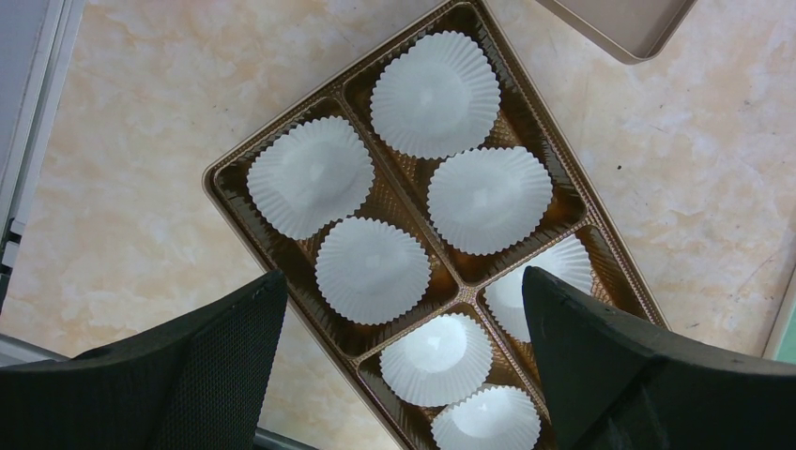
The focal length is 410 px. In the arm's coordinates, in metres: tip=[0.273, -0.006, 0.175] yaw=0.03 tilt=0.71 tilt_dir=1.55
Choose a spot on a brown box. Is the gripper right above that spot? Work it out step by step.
Brown box: at (398, 192)
Spot straight below the gripper: (396, 223)
Offset right in the image ≈ 0.001 m
Offset up in the image ≈ 0.022 m
Image right, in the arm's axes = (cos(yaw), sin(yaw)) = (cos(0.03), sin(0.03)) = (1.000, 0.030)
Image up, in the arm's axes = (-sin(yaw), cos(yaw)) = (-0.030, 1.000)
Move = offset right · image right + offset up · image up = 0.001 · (1.000, 0.030) + 0.022 · (-0.030, 1.000) = (0.000, 0.022) m
Target = tip + move = (0.273, -0.006) + (0.000, 0.022) = (0.273, 0.016) m
Length of the move = √(0.000² + 0.022²) = 0.022 m
Lined up (within 0.02 m)? 0.022 ≥ 0.02, so no
